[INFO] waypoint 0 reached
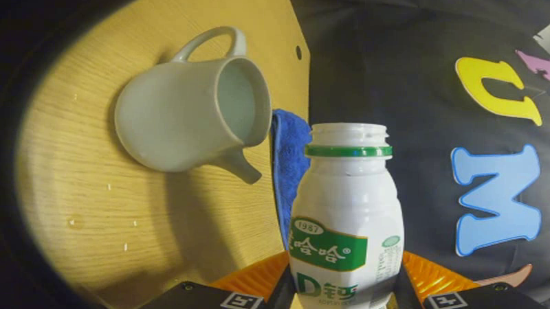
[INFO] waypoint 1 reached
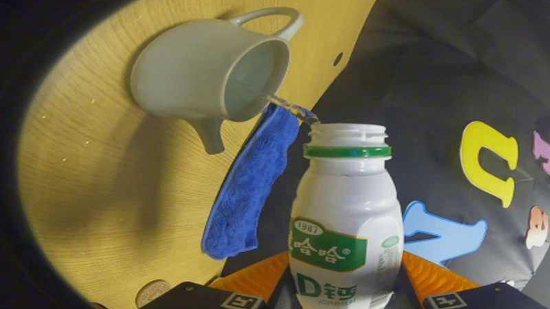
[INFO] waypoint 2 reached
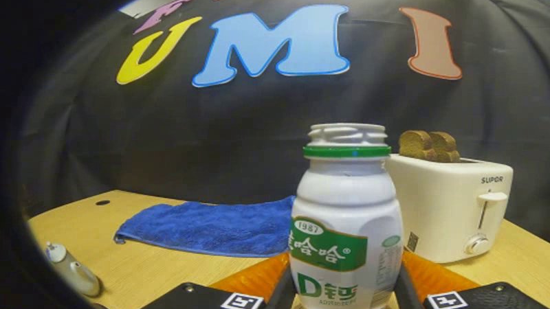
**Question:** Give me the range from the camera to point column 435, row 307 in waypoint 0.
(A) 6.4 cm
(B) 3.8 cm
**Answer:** B

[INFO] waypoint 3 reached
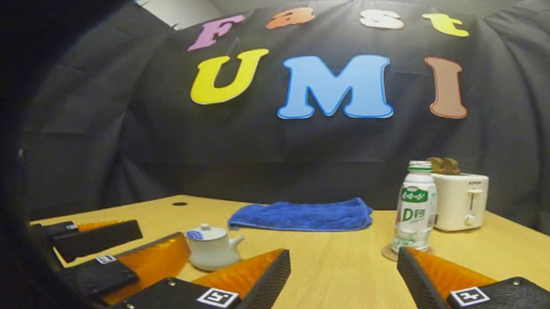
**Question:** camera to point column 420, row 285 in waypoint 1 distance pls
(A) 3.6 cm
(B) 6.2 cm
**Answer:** B

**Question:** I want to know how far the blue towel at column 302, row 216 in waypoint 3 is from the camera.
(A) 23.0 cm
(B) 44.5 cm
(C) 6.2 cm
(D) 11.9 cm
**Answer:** B

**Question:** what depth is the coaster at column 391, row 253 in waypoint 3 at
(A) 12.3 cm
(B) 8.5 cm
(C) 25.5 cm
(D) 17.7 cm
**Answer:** C

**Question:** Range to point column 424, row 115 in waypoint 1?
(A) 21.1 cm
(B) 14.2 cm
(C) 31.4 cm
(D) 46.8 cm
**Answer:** D

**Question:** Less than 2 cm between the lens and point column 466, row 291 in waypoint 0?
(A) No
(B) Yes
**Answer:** A

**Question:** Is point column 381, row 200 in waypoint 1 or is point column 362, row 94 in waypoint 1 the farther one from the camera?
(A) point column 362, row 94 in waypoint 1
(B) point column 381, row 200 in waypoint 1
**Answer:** A

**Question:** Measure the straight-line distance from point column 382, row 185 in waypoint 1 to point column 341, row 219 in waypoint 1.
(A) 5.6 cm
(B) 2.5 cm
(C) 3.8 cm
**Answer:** B

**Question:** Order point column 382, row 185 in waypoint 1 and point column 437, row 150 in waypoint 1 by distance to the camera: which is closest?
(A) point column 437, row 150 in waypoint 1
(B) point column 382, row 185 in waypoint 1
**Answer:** B

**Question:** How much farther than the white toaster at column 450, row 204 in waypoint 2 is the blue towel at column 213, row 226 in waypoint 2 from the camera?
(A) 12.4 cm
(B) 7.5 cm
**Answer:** A

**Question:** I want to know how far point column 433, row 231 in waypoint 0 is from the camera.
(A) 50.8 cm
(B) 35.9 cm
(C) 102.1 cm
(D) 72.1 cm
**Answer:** B

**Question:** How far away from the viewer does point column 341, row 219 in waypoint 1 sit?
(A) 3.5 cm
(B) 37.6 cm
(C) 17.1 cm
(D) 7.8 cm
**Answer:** D

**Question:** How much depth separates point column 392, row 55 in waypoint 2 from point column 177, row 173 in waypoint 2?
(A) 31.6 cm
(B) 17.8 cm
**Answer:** B

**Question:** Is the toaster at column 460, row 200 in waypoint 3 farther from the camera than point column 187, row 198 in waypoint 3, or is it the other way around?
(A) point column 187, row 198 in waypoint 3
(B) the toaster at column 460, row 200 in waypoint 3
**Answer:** A

